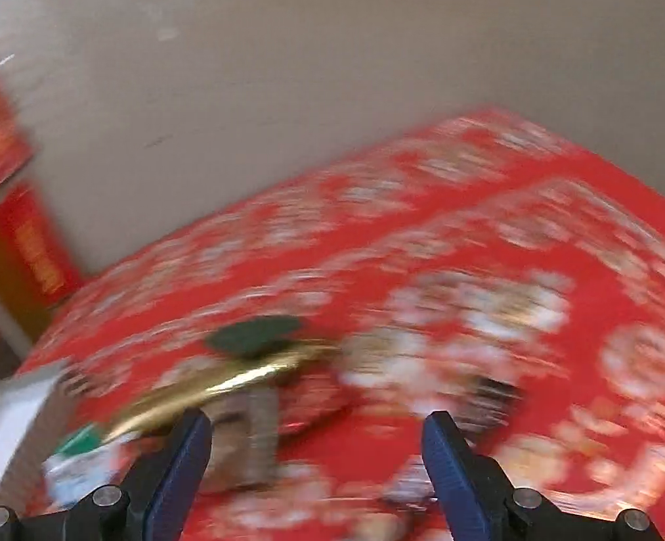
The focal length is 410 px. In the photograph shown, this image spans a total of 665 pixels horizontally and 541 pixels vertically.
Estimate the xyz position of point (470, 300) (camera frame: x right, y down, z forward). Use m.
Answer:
(0.088, 0.018, 0.248)

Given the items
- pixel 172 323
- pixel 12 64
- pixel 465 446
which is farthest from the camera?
pixel 12 64

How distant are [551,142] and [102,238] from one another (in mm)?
740

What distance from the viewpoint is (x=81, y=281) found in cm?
69.4

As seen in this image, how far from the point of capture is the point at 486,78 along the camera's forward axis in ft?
1.816

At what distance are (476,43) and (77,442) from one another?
0.700m

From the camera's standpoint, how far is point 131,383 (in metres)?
0.323

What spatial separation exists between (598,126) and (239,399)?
71.9 centimetres

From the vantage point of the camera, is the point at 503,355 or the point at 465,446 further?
the point at 503,355

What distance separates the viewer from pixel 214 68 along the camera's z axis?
1.794 ft

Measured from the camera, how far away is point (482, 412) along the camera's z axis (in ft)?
0.556

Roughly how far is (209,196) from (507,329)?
0.552 metres

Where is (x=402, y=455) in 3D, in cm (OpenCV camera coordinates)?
(3.5, 8.7, 17.7)

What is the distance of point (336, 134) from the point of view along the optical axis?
1.985ft

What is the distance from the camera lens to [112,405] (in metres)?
0.305

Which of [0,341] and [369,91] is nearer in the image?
[369,91]

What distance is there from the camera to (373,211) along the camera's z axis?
416 millimetres

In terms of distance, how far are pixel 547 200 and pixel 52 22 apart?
0.767m

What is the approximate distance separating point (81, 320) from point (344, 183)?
43.2 cm

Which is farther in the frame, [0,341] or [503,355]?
[0,341]

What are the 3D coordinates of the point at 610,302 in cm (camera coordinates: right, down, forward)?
(16.3, 1.3, 19.6)

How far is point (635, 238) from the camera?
0.747 ft

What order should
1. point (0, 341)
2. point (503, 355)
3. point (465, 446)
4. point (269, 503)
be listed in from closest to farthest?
point (465, 446) < point (269, 503) < point (503, 355) < point (0, 341)
